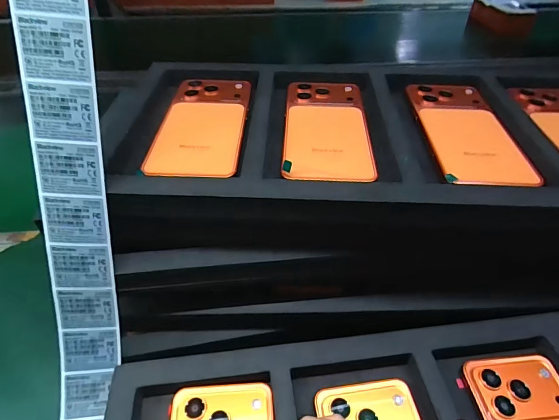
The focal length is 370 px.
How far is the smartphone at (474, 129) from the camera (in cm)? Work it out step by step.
Edge pixels: (406, 87), (543, 184)
True size parallel to the image plane: about 15.1 cm
Apparent size = sqrt((543 - 406)^2 + (184 - 87)^2) = 168 px
Depth = focal length * true size / apparent size = 370 * 15.1 / 168 = 33.3 cm
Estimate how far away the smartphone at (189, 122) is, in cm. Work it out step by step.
Edge pixels: (142, 163), (238, 163)
True size parallel to the image plane: about 8.8 cm
Apparent size = 238 - 142 = 96 px
Depth = focal length * true size / apparent size = 370 * 8.8 / 96 = 33.9 cm
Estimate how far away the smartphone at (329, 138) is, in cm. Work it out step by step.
Edge pixels: (329, 82), (329, 181)
True size parallel to the image plane: about 8.9 cm
Apparent size = 181 - 82 = 99 px
Depth = focal length * true size / apparent size = 370 * 8.9 / 99 = 33.3 cm
